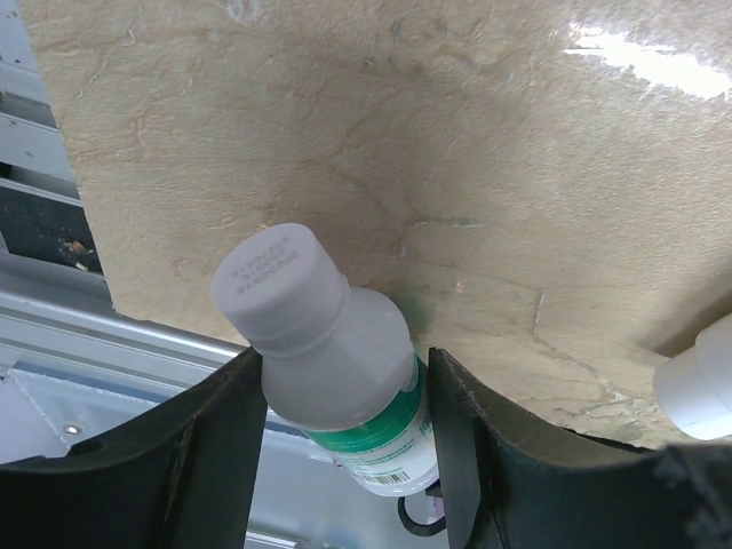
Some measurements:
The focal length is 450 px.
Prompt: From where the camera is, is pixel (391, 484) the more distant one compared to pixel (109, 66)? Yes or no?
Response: Yes.

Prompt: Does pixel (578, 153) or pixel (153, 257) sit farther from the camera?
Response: Pixel (153, 257).

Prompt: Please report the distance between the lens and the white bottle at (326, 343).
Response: 113 mm.

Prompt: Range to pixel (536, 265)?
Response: 125 mm.

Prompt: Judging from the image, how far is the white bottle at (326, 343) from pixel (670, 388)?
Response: 106 mm.

